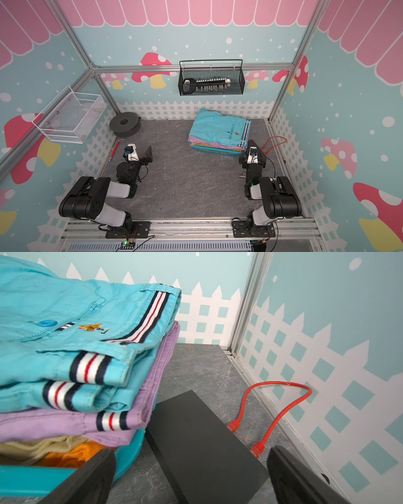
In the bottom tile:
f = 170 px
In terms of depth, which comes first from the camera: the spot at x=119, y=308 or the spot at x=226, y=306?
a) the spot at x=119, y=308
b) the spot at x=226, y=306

a) the spot at x=119, y=308

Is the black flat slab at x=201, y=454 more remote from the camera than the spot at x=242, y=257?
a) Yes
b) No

b) No

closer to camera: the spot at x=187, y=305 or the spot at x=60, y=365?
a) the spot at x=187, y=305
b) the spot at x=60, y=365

b) the spot at x=60, y=365

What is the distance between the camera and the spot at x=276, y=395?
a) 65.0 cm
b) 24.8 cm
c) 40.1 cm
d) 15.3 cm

c) 40.1 cm

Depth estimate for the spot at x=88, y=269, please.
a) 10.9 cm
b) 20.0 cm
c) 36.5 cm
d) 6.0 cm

c) 36.5 cm

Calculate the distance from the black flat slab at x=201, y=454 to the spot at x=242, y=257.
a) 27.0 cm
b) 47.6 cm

b) 47.6 cm

